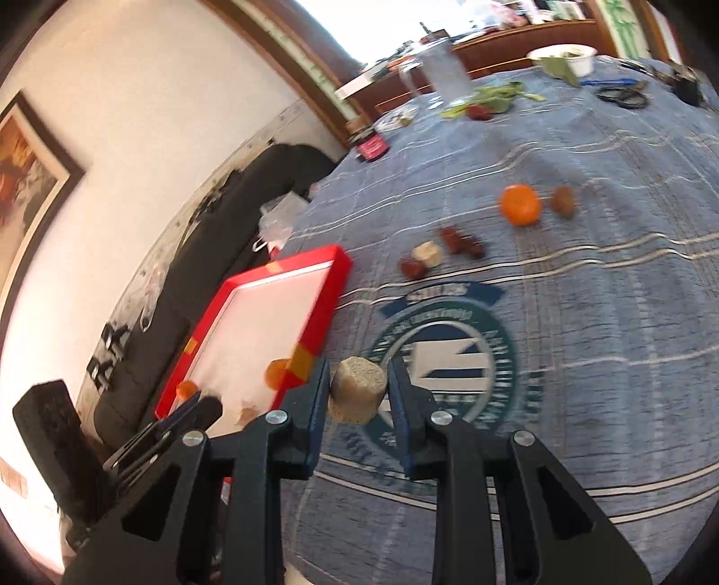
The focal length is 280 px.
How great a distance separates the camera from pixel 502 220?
21.2 centimetres

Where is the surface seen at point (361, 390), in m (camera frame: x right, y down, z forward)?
(0.002, 0.038, 0.108)

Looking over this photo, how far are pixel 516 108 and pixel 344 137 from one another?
1352 millimetres

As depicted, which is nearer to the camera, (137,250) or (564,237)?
(564,237)

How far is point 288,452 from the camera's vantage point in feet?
0.223

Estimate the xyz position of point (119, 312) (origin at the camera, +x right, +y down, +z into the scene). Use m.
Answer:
(-1.141, 0.071, 0.967)

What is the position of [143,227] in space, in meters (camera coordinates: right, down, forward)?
(-1.034, -0.340, 1.017)

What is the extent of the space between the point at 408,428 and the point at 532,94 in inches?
21.03

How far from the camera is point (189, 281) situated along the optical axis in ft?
3.299

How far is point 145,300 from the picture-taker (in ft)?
3.074

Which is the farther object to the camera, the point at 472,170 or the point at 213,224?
the point at 213,224

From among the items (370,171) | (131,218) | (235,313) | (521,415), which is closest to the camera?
(521,415)

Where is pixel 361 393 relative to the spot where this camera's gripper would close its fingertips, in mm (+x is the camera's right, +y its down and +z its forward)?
(1, 3, -21)

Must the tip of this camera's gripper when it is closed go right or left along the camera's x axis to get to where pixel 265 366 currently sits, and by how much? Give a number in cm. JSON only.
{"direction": "left", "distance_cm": 9.8}

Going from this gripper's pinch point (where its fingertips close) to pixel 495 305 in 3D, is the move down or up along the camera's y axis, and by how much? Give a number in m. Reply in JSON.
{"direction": "up", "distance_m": 0.031}

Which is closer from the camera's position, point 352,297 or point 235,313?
point 352,297

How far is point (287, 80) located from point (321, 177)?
0.637m

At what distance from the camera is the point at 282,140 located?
1415mm

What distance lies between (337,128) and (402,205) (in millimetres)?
1390

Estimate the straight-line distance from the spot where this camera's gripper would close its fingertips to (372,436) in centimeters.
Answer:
7.1

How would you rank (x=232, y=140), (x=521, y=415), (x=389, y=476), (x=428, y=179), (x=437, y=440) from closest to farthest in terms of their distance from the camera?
(x=437, y=440), (x=521, y=415), (x=389, y=476), (x=428, y=179), (x=232, y=140)

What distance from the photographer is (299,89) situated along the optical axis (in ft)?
3.918

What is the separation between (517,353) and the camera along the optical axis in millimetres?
145

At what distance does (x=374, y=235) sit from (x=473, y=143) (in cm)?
19.5

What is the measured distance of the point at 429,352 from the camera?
0.187m

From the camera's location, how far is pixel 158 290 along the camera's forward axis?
94.7 cm

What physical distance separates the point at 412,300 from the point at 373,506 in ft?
0.521
